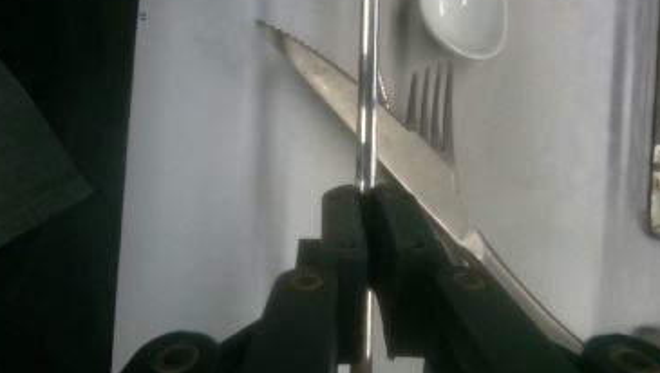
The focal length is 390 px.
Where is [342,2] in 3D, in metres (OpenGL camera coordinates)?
(0.005, 0.078, -0.168)

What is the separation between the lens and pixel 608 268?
19.7 cm

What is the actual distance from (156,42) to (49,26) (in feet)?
0.236

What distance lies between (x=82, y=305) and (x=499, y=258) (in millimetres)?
200

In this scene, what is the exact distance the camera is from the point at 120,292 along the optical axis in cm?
14.7

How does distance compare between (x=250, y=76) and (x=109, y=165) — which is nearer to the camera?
(x=250, y=76)

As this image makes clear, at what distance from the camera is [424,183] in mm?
159

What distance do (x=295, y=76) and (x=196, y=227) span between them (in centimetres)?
7.3

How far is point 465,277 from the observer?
2.67 inches

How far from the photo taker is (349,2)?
6.63 inches

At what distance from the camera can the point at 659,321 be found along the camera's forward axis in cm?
20.3

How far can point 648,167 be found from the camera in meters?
0.201

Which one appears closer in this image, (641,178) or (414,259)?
(414,259)

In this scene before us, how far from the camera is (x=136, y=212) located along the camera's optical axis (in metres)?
0.149

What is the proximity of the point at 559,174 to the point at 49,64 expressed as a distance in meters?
0.251

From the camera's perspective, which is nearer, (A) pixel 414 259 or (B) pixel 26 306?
(A) pixel 414 259

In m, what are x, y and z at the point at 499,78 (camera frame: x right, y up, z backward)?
(0.080, 0.051, -0.184)

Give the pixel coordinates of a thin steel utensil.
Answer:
(367,82)
